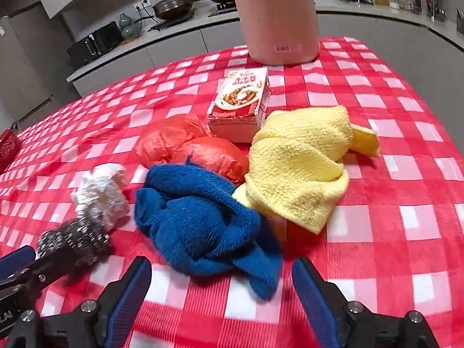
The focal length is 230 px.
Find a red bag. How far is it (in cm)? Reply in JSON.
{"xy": [192, 148], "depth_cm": 16.7}
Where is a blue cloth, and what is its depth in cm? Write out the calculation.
Location: (202, 221)
Endpoints: (190, 275), (232, 184)
Apparent span = sqrt((232 - 190)**2 + (275 - 184)**2) = 100 px
True span ~ 6.3 cm
Depth = focal length * true span / apparent span = 230 * 6.3 / 100 = 14.5 cm
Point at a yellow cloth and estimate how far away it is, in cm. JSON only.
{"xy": [301, 165], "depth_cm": 13.9}
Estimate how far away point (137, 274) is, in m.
0.098
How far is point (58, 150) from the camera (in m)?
0.375
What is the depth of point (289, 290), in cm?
13.1
